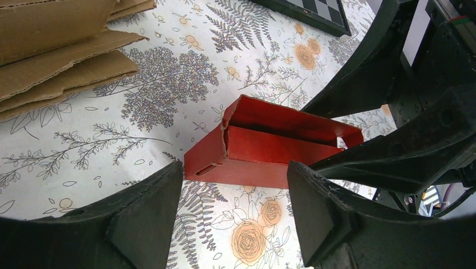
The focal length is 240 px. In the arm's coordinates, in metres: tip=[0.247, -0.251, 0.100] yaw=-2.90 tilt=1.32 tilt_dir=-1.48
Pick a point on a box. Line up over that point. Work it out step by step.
Box: at (268, 134)
Going straight down, the gripper lands at: (186, 190)
Offset right in the picture ≈ 0.031 m
Offset up in the picture ≈ 0.030 m
Picture right, in the arm's axes = (cos(yaw), sin(yaw)) = (cos(-2.90), sin(-2.90)) = (-0.971, -0.239)
Picture up, in the arm's axes = (-sin(yaw), cos(yaw)) = (0.239, -0.971)
Move = offset right × picture right + offset up × picture up = 0.031 × (-0.971, -0.239) + 0.030 × (0.239, -0.971) = (-0.023, -0.037) m
New position = tip + move = (0.247, -0.251) + (-0.023, -0.037) = (0.224, -0.288) m
Length of the move = √((-0.023)² + (-0.037)²) = 0.044 m
Already lined up (within 0.02 m)? 0.044 ≥ 0.02, so no
